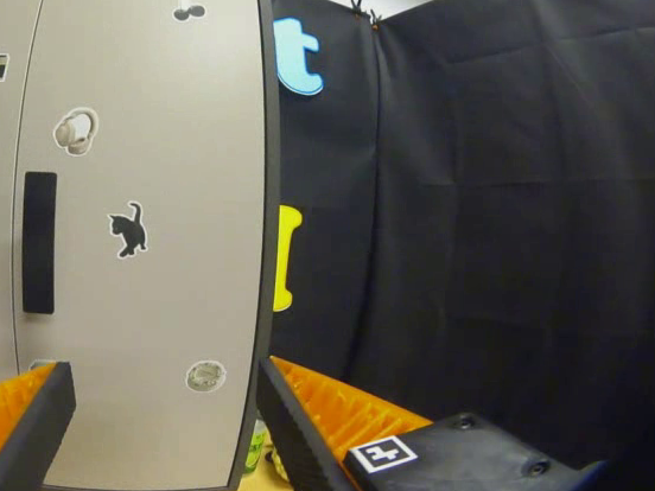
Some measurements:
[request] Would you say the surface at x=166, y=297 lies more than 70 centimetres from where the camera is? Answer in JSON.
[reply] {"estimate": false}
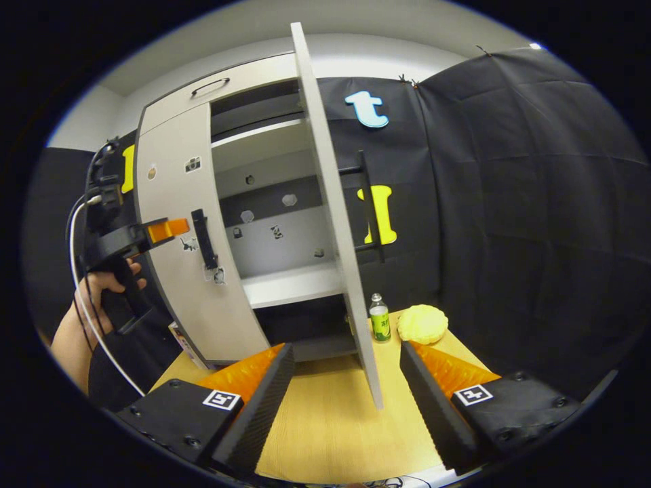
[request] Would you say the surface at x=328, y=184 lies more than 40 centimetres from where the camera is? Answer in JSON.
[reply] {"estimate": false}
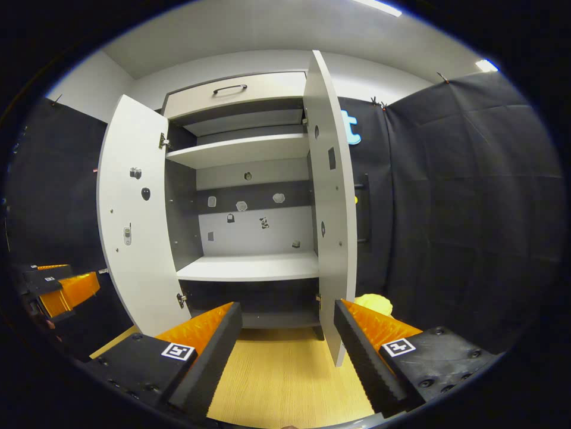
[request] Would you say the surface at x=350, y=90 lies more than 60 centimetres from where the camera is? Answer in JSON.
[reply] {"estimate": true}
